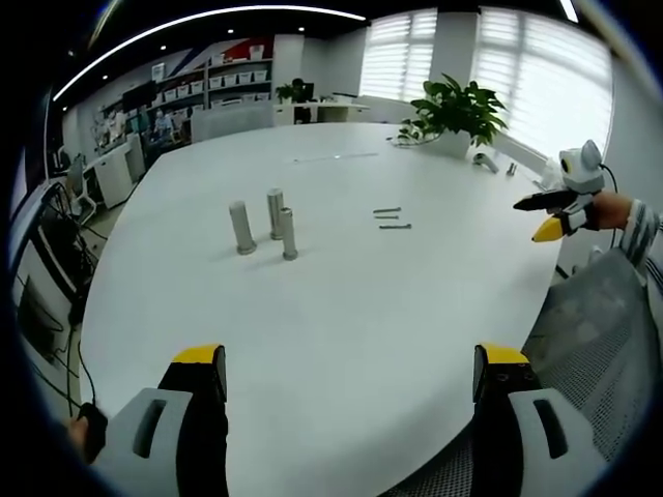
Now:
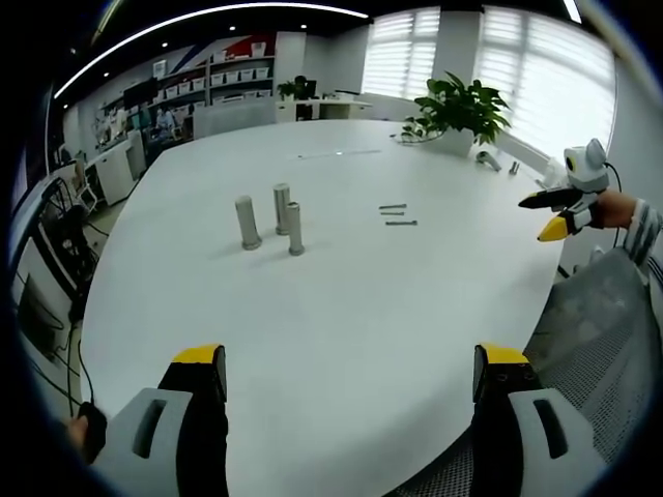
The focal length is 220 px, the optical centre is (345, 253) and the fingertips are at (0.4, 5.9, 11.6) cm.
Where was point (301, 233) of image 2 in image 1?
[294, 238]
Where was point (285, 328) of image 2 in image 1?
[279, 331]
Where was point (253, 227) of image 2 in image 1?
[247, 232]
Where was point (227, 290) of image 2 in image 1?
[222, 294]
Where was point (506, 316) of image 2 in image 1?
[501, 318]
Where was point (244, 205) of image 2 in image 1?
[238, 210]
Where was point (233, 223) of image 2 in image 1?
[228, 227]
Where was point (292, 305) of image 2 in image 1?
[286, 309]
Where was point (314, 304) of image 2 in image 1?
[308, 308]
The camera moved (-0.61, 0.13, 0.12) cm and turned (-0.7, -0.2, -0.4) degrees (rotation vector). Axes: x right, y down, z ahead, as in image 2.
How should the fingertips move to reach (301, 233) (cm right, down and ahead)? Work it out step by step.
In image 1: (294, 238)
Lens distortion: small
With the camera's turn undone = (294, 238) rotated by (0.7, 0.2, 0.4) degrees = (295, 235)
Parallax in x = 295 - 301 = -6 px, too small to triangulate
Depth by eye ≈ 24.4 cm
Right of the camera = (x - centre x) · depth / focal length = (301 - 345) · 24.4 / 220 = -4.9 cm
Down from the camera = (y - centre y) · depth / focal length = (233 - 253) · 24.4 / 220 = -2.2 cm
Offset = (right, down, depth) - fingertips = (-4.9, -2.2, 24.4) - (0.4, 5.9, 11.6) = (-5.3, -8.1, 12.8) cm
Would the fingertips close on that exact spot? no
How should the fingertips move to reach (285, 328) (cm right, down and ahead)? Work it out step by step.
In image 1: (279, 331)
Lens distortion: small
With the camera's turn undone = (279, 331) rotated by (0.7, 0.2, 0.4) degrees = (280, 327)
Parallax in x = 280 - 285 = -5 px, too small to triangulate
Depth by eye ≈ 18.4 cm
Right of the camera ≈ -5.4 cm
Down from the camera ≈ 6.8 cm
Offset = (right, down, depth) - fingertips = (-5.4, 6.8, 18.4) - (0.4, 5.9, 11.6) = (-5.8, 0.9, 6.8) cm
Would the fingertips close on that exact spot? no
